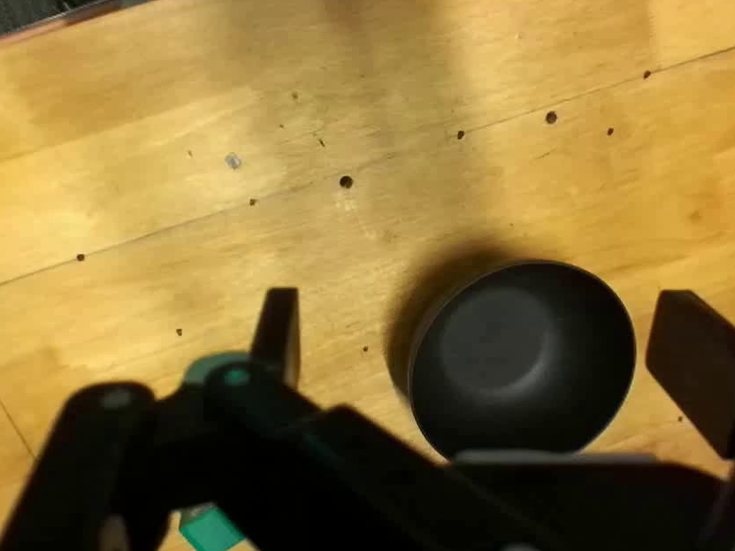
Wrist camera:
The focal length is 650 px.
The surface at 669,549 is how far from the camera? 7.9 cm
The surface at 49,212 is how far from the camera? 48.4 cm
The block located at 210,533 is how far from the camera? 54.3 cm
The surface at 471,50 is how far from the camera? 49.7 cm
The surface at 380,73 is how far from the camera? 49.2 cm
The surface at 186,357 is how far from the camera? 52.9 cm
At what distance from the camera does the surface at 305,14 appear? 47.4 cm
